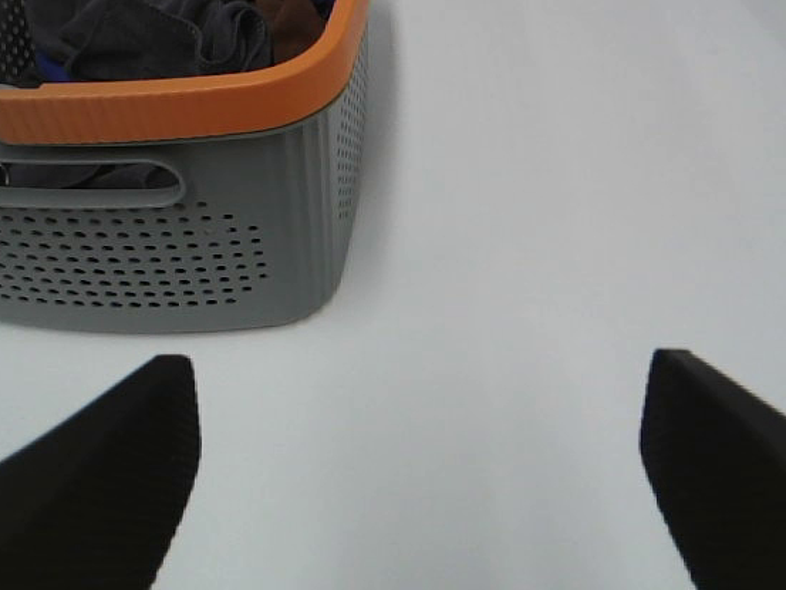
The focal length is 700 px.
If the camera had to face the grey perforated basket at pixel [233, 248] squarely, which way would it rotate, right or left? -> Left
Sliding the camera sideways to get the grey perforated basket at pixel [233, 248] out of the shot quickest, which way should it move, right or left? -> Right
